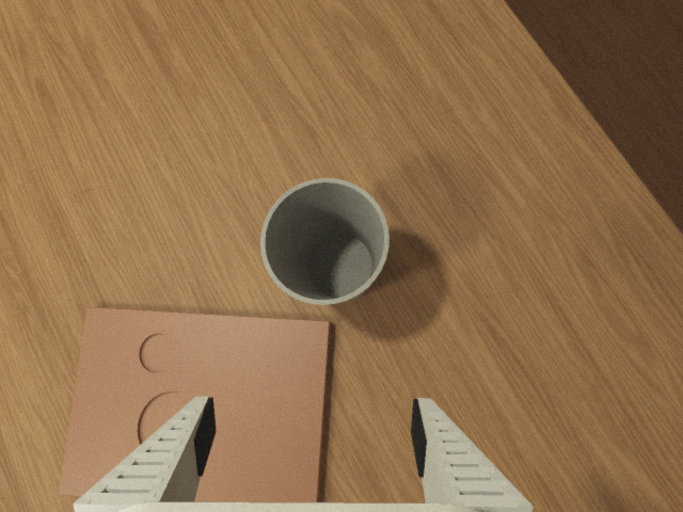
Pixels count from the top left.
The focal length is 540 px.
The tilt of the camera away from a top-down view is 13 degrees.
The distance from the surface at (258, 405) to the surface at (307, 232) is 13.6 cm.
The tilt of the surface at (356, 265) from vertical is 90 degrees.
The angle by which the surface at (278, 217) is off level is 82 degrees.
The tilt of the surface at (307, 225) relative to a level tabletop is 83 degrees.
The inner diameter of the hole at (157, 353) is 3.1 cm.
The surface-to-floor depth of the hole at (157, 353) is 0.3 cm.
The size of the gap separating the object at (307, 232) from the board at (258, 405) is 1.5 cm.
